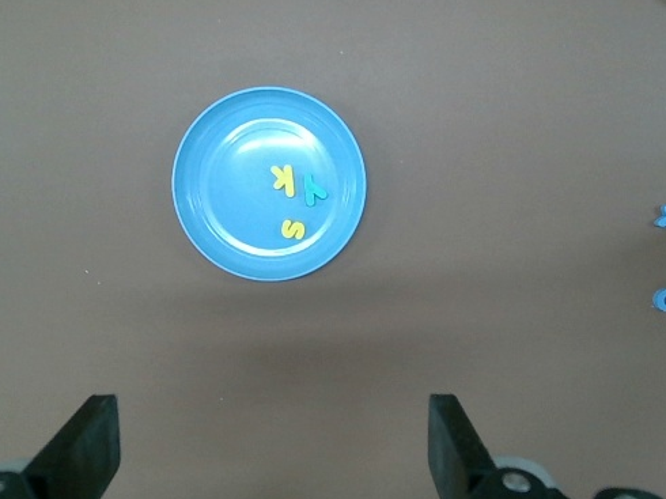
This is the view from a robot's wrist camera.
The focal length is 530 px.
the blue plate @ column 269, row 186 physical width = 0.20 metres
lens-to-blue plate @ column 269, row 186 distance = 0.55 metres
